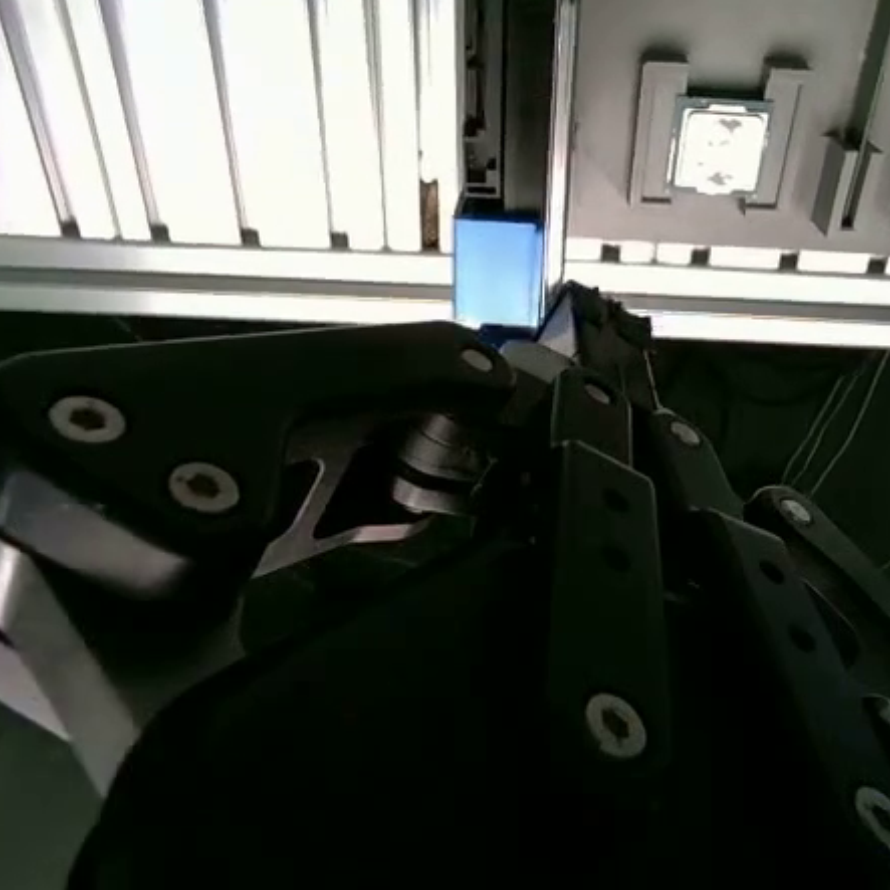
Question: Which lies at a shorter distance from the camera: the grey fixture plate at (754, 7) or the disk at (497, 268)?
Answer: The disk

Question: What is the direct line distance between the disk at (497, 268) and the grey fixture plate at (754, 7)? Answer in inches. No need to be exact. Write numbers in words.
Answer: Seven inches

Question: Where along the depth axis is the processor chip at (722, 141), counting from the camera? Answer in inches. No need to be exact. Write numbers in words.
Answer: Twelve inches

